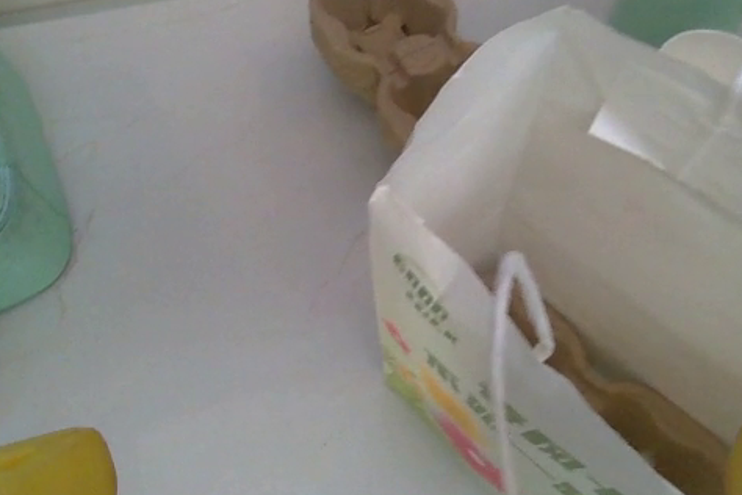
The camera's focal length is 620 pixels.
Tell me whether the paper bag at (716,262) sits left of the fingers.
no
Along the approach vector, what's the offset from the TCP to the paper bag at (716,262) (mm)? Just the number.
174
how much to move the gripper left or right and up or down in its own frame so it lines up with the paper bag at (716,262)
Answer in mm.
right: 135, then down: 61
